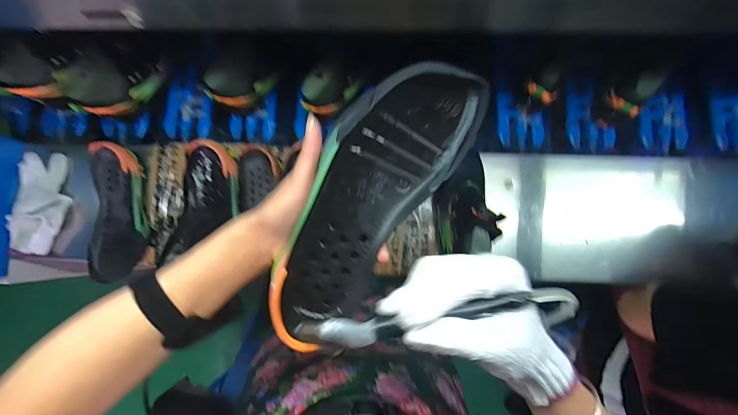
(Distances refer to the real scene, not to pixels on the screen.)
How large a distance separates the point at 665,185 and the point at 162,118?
1269 millimetres

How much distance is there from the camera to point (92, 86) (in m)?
0.59

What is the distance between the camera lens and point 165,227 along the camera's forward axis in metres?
0.65

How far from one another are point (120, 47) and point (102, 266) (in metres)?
0.40

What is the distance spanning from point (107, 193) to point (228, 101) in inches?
11.72

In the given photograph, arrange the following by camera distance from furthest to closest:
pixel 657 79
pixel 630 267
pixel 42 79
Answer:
pixel 630 267 → pixel 42 79 → pixel 657 79

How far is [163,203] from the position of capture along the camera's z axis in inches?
25.63

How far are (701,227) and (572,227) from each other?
0.39 meters

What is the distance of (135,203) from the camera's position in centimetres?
62.6

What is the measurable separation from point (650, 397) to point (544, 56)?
662 millimetres

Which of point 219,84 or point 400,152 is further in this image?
point 219,84

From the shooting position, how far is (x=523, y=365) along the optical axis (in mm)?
233

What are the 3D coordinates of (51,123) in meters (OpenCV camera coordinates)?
(-0.680, -0.180, 0.703)

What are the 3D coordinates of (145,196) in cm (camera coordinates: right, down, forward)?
(-44.5, -2.3, 65.4)

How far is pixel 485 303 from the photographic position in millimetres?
233

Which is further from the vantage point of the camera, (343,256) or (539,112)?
(539,112)

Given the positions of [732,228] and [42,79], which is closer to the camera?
[42,79]

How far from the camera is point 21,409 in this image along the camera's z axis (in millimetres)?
231

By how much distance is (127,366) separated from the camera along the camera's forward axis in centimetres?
26.5

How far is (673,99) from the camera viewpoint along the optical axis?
0.68 m

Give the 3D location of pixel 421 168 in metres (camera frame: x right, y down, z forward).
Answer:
(0.048, -0.036, 0.298)

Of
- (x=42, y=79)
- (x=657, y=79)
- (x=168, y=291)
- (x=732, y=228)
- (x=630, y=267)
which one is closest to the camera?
(x=168, y=291)

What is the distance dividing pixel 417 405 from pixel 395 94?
0.33 metres
